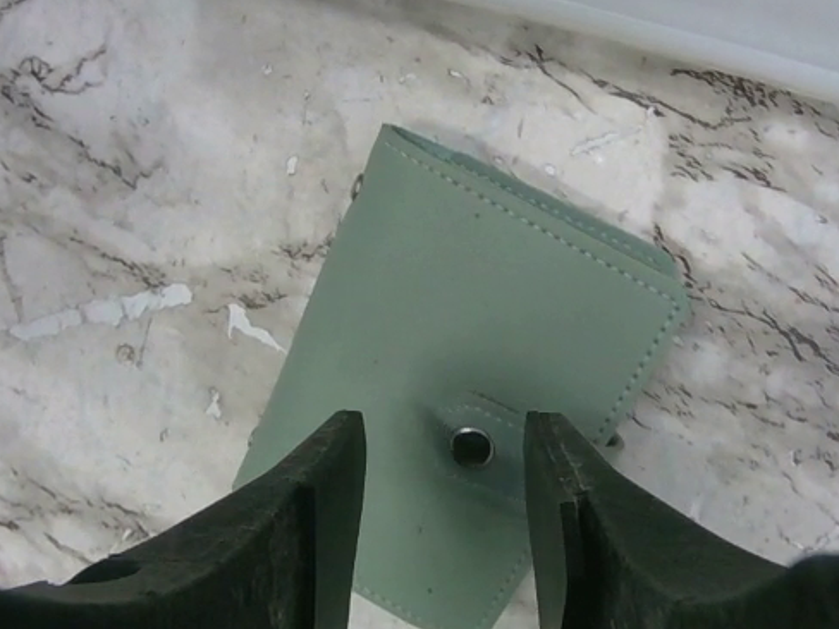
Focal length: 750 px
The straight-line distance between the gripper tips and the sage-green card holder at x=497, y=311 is 2.9 cm.
